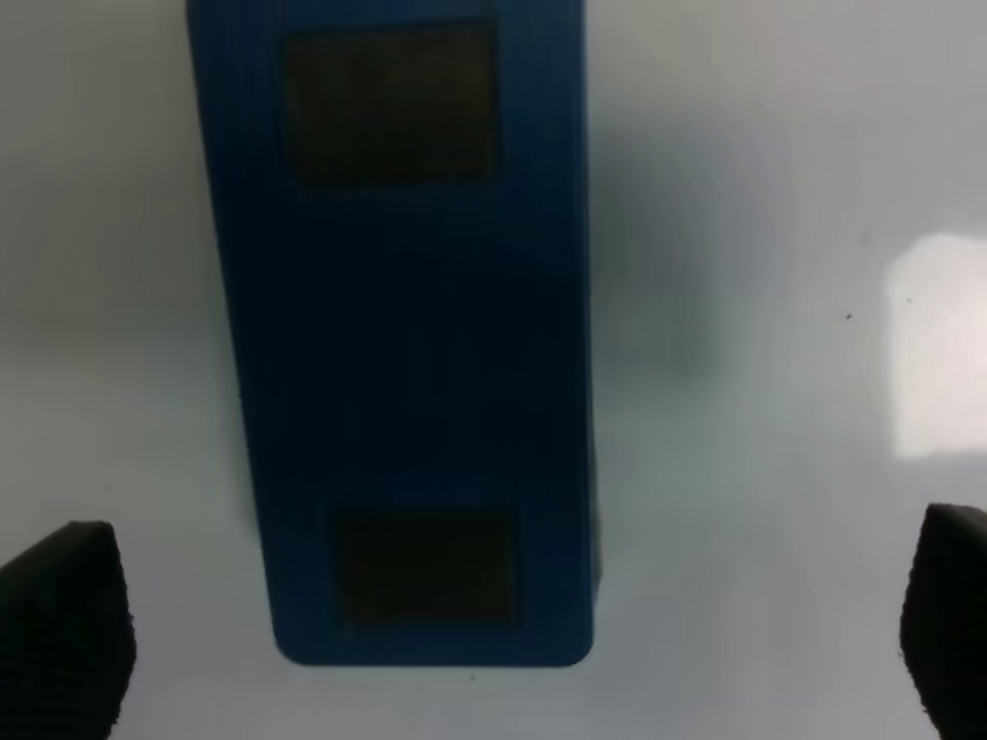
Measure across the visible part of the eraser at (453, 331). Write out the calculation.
True size ≈ 5.2 cm
Endpoints: (231, 337), (589, 328)
Size in pixels = √((589 - 231)² + (337 - 328)²) = 358 px
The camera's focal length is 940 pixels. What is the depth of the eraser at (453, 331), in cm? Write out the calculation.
Distance from the camera = focal length · true size / size in pixels = 940 · 5.2 / 358 = 13.7 cm
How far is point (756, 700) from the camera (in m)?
0.176
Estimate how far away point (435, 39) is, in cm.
12.1
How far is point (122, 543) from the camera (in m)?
0.178
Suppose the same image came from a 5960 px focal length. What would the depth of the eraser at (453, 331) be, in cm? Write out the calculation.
Distance from the camera = focal length · true size / size in pixels = 5960 · 5.2 / 358 = 86.6 cm
